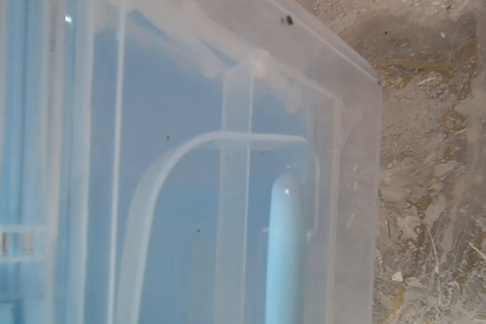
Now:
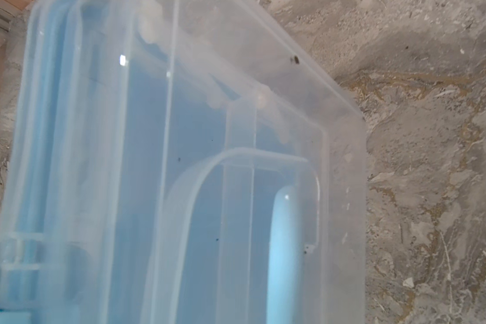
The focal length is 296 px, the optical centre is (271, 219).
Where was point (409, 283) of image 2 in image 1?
[398, 277]
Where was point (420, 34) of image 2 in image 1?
[399, 17]
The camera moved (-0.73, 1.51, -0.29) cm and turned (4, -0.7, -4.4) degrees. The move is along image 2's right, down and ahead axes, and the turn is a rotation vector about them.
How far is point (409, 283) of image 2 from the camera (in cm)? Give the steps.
Same point in image 1: (398, 277)
Lens distortion: small
With the camera's turn undone = (398, 277) rotated by (-4, 0.7, 4.4) degrees = (399, 309)
Disparity in y = 309 - 283 = 26 px
Pixels from centre = 309 - 219 = 90 px
Depth = (focal length · move down - pixels from centre · move ahead) / disparity = (296 · 1.51 - 90 · (-0.29)) / 26 = (446.96 - (-26.1)) / 26 = 473.06 / 26 = 18.2 cm
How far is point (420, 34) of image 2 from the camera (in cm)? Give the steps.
Same point in image 1: (399, 17)
Lens distortion: small, but non-square pixels can throw off triangulation
Depth by eye ≈ 19.1 cm
